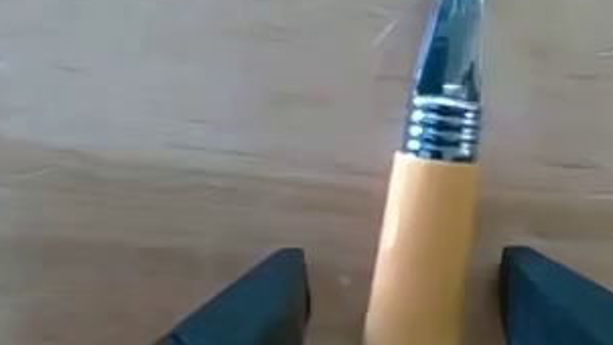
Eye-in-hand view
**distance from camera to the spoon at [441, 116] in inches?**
It's roughly 4.0 inches from the lens.

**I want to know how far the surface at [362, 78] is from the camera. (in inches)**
The surface at [362, 78] sits about 4.3 inches away.

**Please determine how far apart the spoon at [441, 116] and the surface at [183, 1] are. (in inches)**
Somewhere around 1.8 inches.

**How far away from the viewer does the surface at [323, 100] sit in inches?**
About 4.3 inches.

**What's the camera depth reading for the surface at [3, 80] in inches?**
About 4.2 inches.

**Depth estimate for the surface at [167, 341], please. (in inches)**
Close to 2.9 inches.

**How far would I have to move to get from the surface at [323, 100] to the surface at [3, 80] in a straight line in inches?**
2.0 inches

